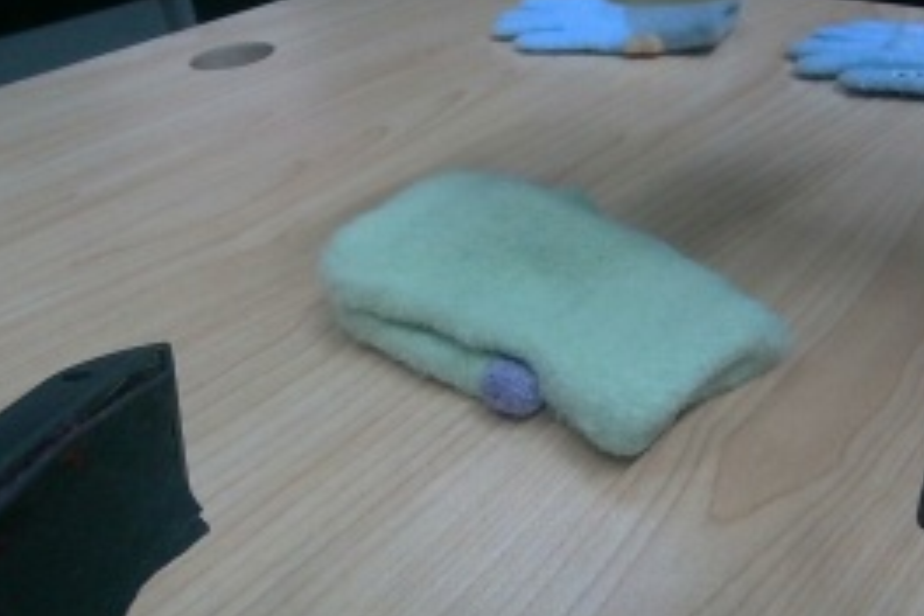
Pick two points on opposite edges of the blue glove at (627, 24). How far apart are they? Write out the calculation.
Real span: about 12.7 cm
Edges: (498, 21), (733, 27)
Span in the image = sqrt((733 - 498)^2 + (27 - 21)^2) = 235 px
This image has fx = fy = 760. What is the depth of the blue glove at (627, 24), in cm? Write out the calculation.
Depth = focal length * real span / span in the image = 760 * 12.7 / 235 = 41.1 cm
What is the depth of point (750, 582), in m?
0.144
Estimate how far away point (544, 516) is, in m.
0.161
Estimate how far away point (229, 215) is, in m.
0.285
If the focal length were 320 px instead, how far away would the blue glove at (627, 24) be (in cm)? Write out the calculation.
Depth = focal length * real span / span in the image = 320 * 12.7 / 235 = 17.3 cm
